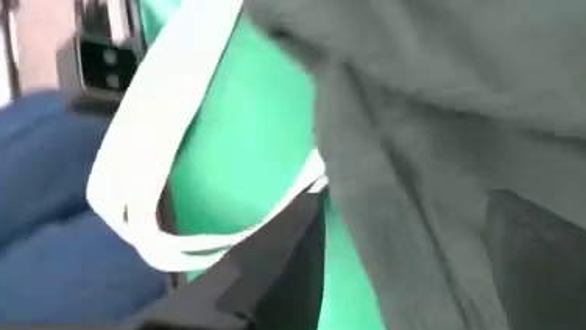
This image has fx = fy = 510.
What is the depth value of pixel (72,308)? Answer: Its depth is about 0.589 m.
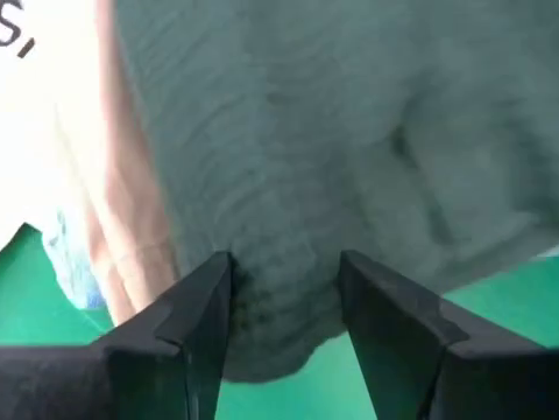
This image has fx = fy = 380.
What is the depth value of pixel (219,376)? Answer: Its depth is about 0.084 m.
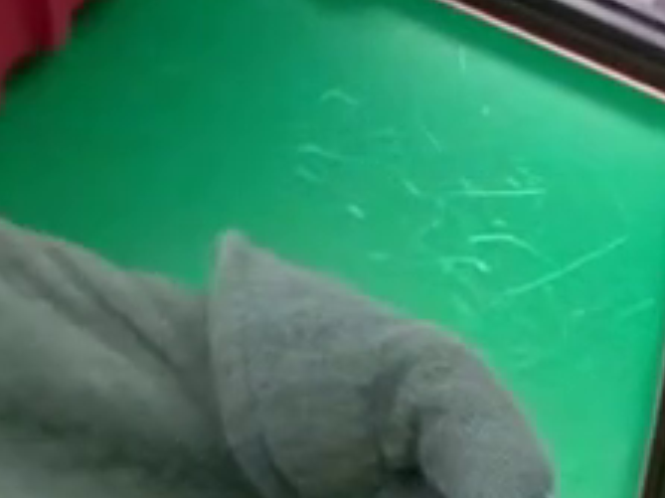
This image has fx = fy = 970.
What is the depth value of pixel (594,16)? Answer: Its depth is about 0.377 m.
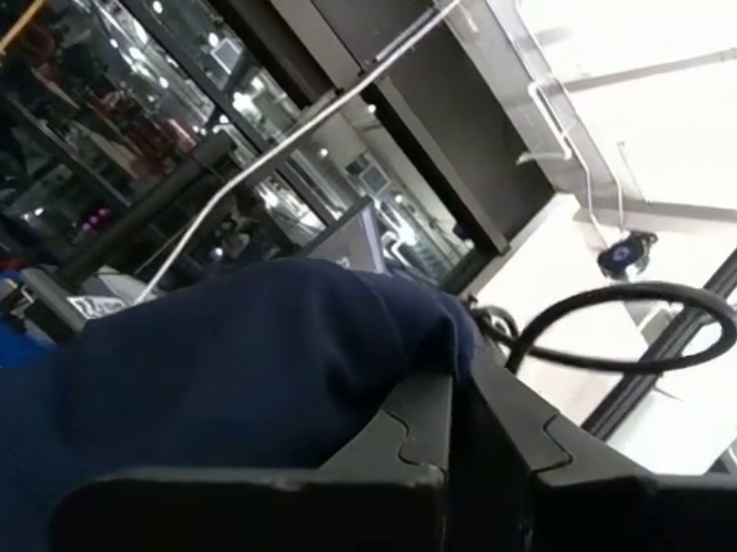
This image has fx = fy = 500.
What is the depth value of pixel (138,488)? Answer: Its depth is about 0.036 m.
